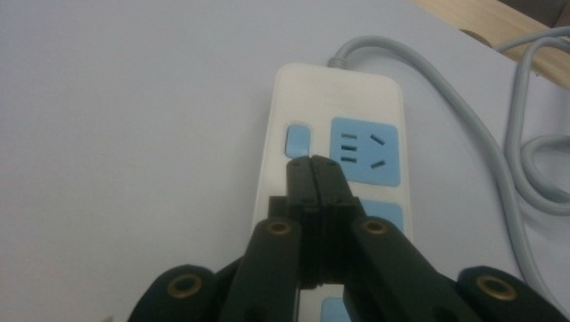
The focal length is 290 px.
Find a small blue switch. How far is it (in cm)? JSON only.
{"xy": [297, 144], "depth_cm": 14.4}
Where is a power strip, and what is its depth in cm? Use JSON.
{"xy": [338, 110], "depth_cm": 15.4}
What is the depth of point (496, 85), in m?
0.21
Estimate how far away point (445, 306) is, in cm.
4.7
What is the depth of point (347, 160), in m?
0.14
